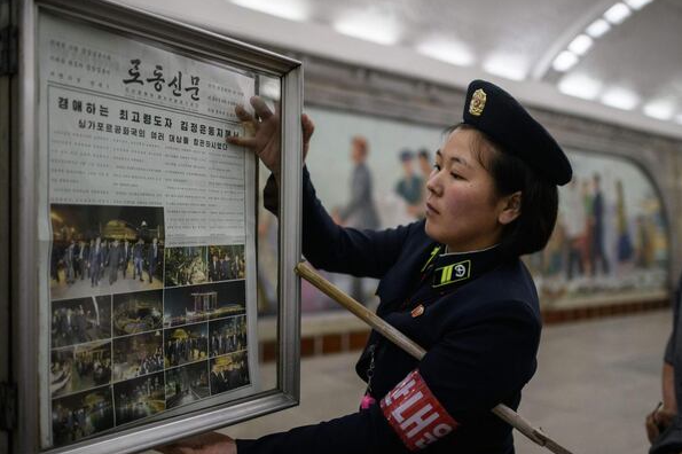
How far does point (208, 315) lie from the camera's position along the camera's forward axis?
1083 mm

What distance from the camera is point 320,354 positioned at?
19.5 ft

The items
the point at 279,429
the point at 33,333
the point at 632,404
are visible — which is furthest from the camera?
the point at 632,404

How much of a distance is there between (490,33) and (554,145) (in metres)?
6.09

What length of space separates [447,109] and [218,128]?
6.12m

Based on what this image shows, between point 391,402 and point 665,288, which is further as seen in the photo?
point 665,288

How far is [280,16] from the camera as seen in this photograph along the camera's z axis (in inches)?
215

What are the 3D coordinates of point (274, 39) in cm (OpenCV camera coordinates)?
(-61, -172, 533)

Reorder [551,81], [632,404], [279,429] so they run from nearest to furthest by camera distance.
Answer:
1. [279,429]
2. [632,404]
3. [551,81]

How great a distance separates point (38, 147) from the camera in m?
0.84

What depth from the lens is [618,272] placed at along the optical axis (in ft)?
30.9

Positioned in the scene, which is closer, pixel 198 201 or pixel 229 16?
pixel 198 201

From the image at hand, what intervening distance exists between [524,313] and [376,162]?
5.44 meters

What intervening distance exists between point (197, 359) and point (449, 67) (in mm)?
6218

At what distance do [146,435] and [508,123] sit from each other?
0.89 m

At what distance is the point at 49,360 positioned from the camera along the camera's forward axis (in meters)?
0.86

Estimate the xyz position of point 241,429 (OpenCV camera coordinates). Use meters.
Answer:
(-0.64, 1.30, 3.70)

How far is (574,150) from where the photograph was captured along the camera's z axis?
8622 mm

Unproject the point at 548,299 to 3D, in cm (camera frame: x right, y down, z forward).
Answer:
(301, 106, 818)

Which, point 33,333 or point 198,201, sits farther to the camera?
point 198,201

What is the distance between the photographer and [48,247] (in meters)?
0.86

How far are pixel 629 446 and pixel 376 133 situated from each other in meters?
4.03

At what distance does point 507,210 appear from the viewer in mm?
1224
